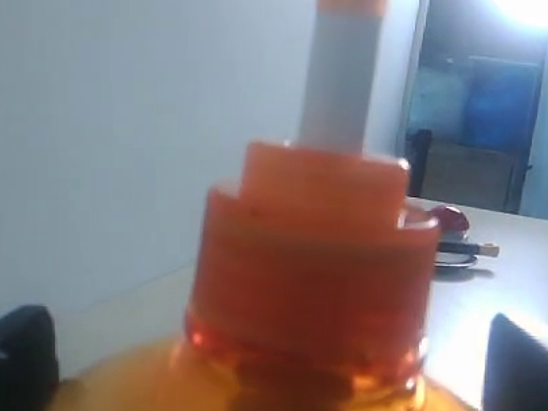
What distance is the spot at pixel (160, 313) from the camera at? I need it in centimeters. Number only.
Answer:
69.6
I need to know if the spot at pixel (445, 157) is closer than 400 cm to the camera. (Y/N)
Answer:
Y
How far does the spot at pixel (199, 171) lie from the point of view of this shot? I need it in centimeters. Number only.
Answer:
80.9
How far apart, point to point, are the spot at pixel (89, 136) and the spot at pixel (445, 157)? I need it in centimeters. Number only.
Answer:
263.6
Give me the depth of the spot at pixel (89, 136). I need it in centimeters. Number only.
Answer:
59.6
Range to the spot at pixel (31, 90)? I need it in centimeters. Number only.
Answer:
51.9
